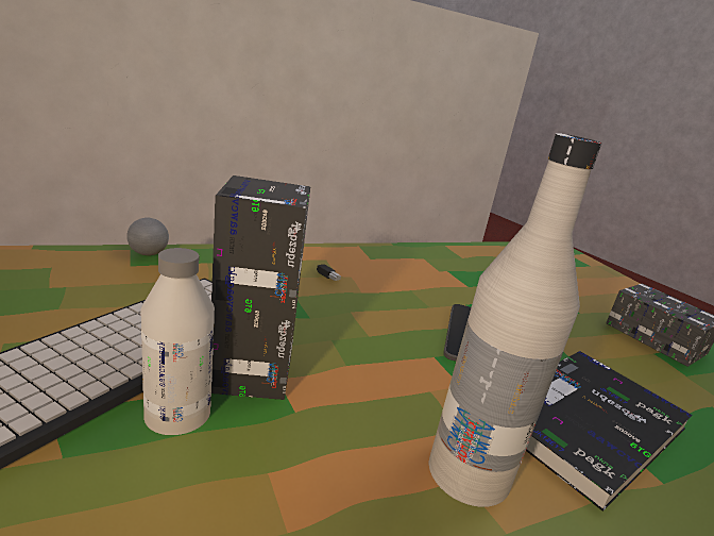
> depth of the ball located at (148, 236) relative to the surface at (248, 397), how much more
Answer in centimeters. Reply in plain English.
22.4 centimeters farther.
> Please report the distance between the lens and the keyboard located at (17, 402). Answer in centimeters. Reply in plain English.
Close to 41.9 centimeters.
> how much farther is the surface at (173, 95) compared to the bottle located at (514, 338)
Answer in centimeters. Reply in plain English.
Looks like 62.2 centimeters.
> Next: depth of the surface at (661, 318) minus depth of the surface at (209, 355). Answer in centimeters. Reply in plain English.
My estimate is 27.1 centimeters.
